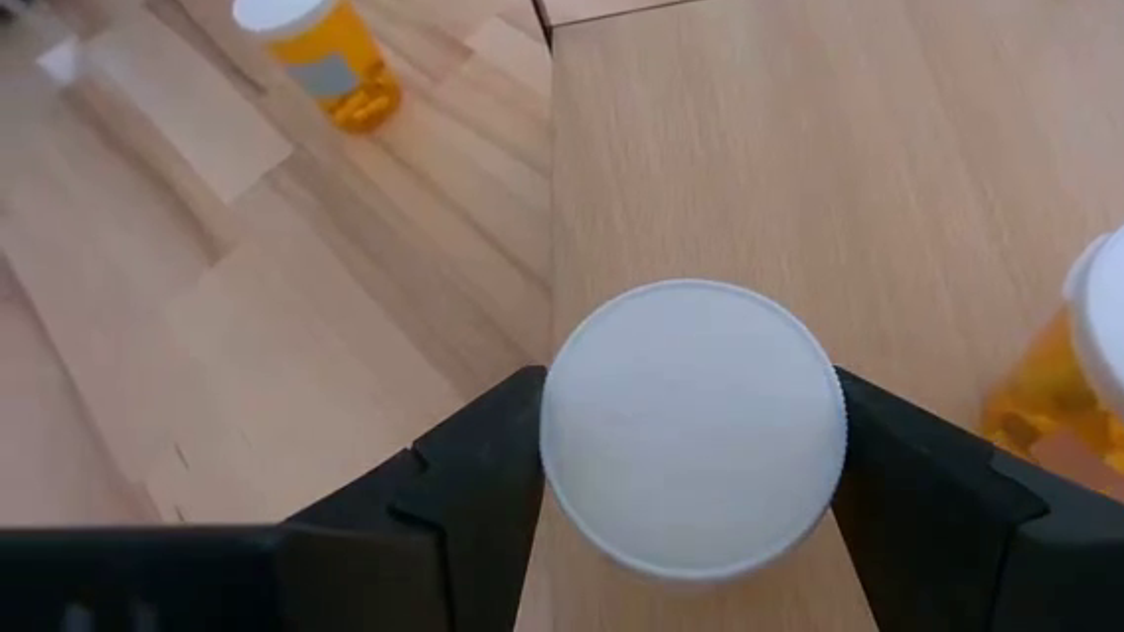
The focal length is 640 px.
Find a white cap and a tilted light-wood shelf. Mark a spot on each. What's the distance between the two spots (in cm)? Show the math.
White cap: pixel (692, 417), depth ≈ 9.2 cm
Tilted light-wood shelf: pixel (830, 141), depth ≈ 20.1 cm
Offset in the image plane ≈ 8.4 cm
Depth offset = 20.1 - 9.2 = 10.9 cm
Straight-line distance = √(offset in the image plane² + depth offset²) = √(8.4² + 10.9²) = 13.8 cm
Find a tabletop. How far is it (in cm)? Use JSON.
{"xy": [425, 188], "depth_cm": 28.6}
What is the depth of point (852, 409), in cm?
9.0
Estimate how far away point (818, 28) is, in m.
0.225
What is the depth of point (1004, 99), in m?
0.197
